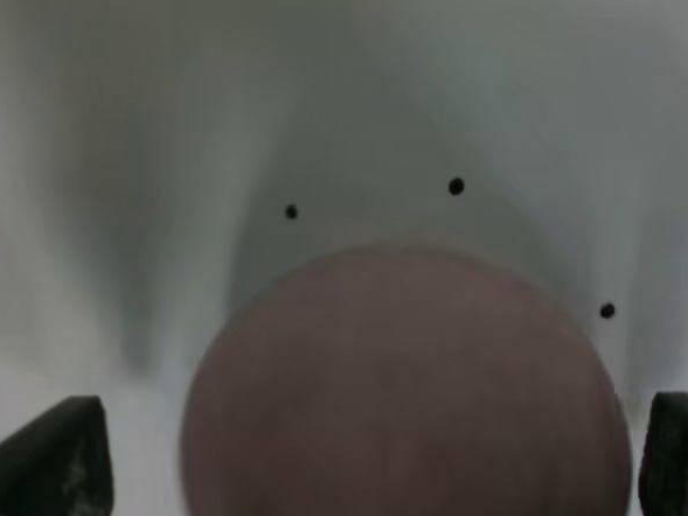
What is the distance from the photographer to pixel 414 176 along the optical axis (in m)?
0.123

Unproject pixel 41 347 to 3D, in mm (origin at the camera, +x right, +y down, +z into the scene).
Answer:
(-55, 16, 130)

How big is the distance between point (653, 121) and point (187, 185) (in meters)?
0.080

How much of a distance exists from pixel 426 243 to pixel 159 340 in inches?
2.01

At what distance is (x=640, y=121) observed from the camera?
0.120 m

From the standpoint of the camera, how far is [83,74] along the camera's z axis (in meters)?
0.123

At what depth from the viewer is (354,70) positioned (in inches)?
4.77

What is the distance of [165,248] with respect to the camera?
12.7 centimetres

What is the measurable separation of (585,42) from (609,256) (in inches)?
1.43

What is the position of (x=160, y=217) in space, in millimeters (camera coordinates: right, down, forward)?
(-32, -7, 126)

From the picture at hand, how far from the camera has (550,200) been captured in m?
0.123

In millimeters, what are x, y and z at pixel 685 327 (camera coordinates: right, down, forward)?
(60, 12, 125)

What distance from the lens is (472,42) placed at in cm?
12.0

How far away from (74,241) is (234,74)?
0.134 ft

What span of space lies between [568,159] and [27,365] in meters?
0.103

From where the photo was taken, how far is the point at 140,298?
12.8 cm

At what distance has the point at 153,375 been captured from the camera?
13.0 centimetres

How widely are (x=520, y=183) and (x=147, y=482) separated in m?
0.087
